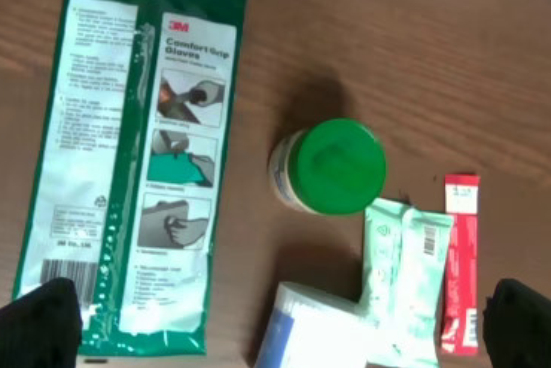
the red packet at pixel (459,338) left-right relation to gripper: right
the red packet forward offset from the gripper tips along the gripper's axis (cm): 22.7
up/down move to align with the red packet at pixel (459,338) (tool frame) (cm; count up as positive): -27.3
